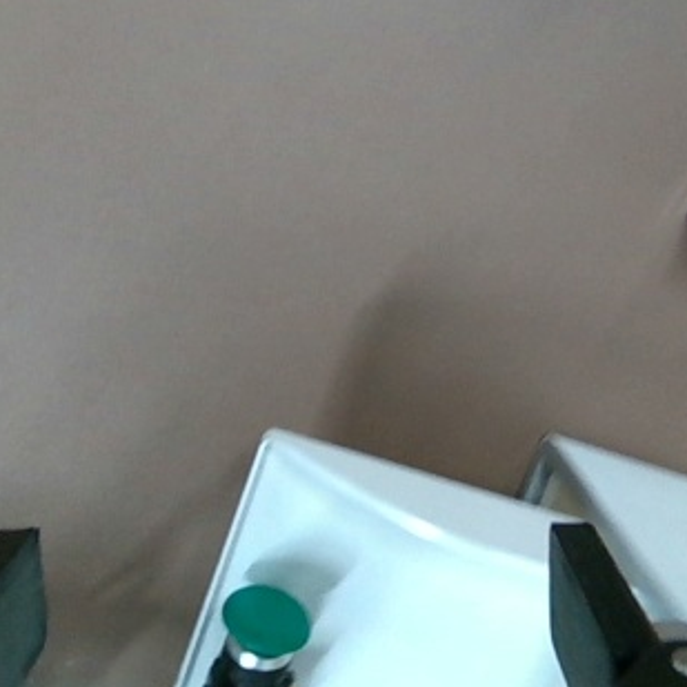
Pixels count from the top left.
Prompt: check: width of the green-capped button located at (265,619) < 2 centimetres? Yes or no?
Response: No.

